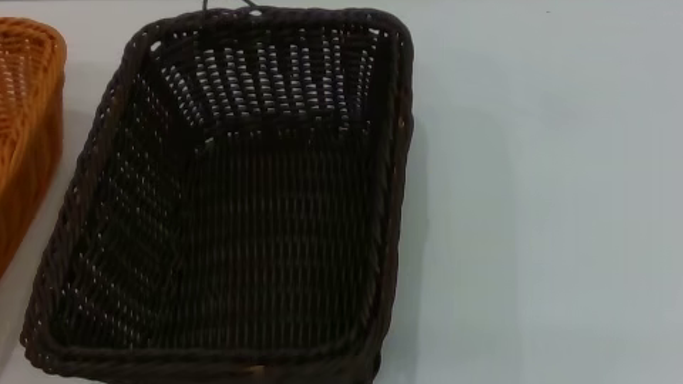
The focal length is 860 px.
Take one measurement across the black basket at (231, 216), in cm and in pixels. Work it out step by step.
Real span ≈ 20.0 cm
Edge pixels: (71, 182), (401, 230)
Apparent span = √((401 − 71)² + (230 − 182)²) = 333 px
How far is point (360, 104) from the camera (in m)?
0.63
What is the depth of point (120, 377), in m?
0.45
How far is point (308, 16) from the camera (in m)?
0.59
